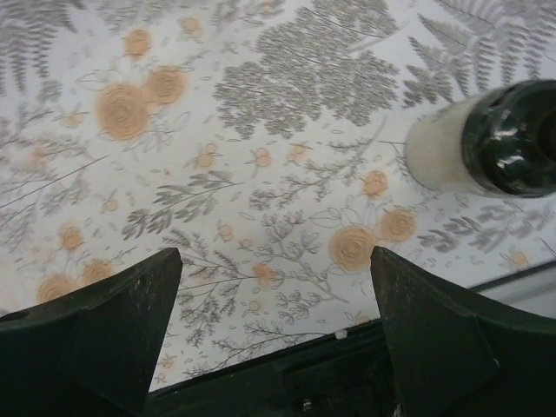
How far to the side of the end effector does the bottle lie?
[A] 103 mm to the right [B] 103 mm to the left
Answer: [A] 103 mm to the right
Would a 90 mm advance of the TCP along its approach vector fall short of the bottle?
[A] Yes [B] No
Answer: [B] No
